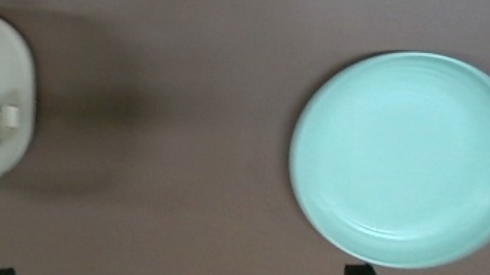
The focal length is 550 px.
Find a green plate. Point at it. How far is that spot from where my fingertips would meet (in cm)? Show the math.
Where the fingertips would meet: at (186, 260), depth ≈ 15.5 cm
Green plate: at (410, 159), depth ≈ 49.1 cm
Ahead = object depth − fingertip depth = 49.1 − 15.5 = 33.6 cm
Right of the fingertips ≈ 17.8 cm
Down from the fingertips ≈ 2.6 cm
Distance = √(ahead² + right² + down²) = √(33.6² + 17.8² + 2.6²) = 38.1 cm
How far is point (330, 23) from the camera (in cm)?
48.5
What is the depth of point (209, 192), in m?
0.530
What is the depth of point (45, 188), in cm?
54.8
